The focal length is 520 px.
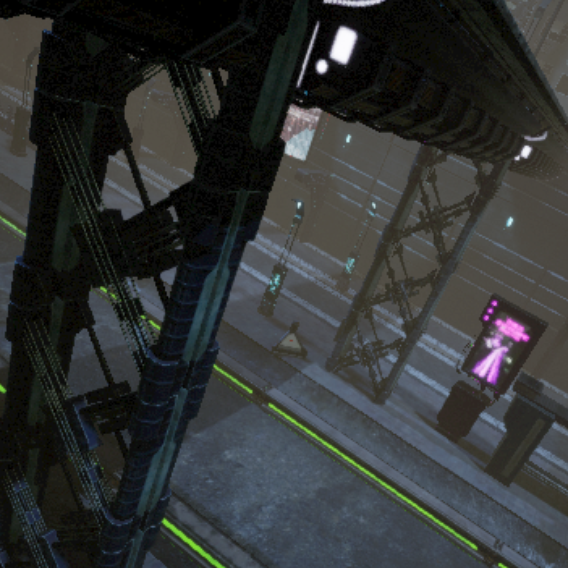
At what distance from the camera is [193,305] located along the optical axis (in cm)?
678

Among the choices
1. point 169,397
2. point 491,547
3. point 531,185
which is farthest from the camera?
point 531,185

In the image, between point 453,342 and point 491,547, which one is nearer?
point 491,547

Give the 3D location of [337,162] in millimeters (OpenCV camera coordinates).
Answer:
(3734, -7728, 34918)

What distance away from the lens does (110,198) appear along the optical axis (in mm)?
31422

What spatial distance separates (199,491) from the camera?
50.0 feet

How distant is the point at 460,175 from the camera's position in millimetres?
30451

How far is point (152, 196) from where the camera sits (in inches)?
1346

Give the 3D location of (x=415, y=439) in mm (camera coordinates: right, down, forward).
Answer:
(5108, 6068, 19040)

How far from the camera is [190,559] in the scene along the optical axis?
13024mm

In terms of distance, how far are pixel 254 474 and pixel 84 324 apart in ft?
31.3

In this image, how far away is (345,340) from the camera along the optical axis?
69.6 ft

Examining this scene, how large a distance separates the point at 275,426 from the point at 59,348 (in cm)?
1126

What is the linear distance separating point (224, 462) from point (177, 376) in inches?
409

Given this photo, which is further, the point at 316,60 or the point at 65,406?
the point at 65,406

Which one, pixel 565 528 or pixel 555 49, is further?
pixel 555 49

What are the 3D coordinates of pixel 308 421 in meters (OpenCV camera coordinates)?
(0.94, 5.10, 18.68)

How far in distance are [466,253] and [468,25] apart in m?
23.7

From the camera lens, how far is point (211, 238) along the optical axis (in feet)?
20.8

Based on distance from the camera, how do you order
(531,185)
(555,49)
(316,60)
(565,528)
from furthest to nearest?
(555,49) → (531,185) → (565,528) → (316,60)

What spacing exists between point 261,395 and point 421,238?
17.2 metres

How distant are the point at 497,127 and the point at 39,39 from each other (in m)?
46.1

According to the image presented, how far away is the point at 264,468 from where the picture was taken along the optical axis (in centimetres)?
1686
